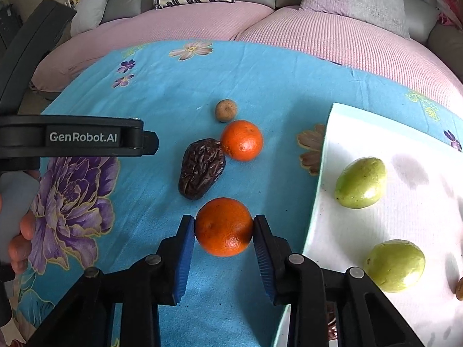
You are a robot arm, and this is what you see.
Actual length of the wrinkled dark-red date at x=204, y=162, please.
Approx. 0.055 m
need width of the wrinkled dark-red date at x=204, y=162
Approx. 0.035 m
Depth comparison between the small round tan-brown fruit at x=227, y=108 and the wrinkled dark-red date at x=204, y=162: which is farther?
The small round tan-brown fruit
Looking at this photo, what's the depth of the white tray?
Approx. 0.136 m
